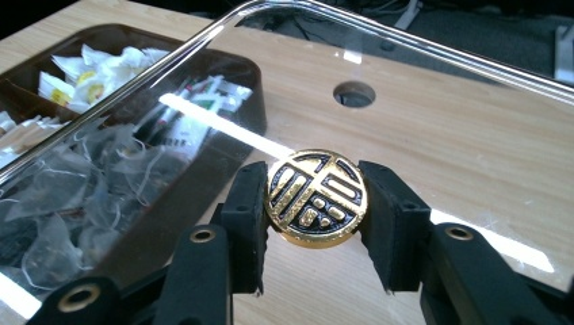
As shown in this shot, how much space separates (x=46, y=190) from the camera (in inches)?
8.68

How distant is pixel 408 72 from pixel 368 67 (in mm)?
49

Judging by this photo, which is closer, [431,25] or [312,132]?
[312,132]

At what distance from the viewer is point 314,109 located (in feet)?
1.111

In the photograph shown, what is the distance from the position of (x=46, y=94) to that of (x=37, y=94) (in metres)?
0.021

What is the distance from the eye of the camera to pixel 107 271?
0.180m

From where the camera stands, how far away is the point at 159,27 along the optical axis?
18.58 inches

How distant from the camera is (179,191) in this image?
217mm

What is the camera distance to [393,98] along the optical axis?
1.130 ft

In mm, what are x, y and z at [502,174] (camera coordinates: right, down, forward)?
(203, 11, 274)

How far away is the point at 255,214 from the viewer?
7.2 centimetres

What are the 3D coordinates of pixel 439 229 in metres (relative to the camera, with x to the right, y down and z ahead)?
(0.036, 0.016, 0.069)

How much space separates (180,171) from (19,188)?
125 mm

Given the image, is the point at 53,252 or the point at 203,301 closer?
the point at 203,301

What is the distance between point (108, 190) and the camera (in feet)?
0.728

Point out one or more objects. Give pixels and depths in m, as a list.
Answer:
- box (102, 41): 0.360 m
- lid (421, 136): 0.307 m

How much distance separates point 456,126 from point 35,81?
1.497ft
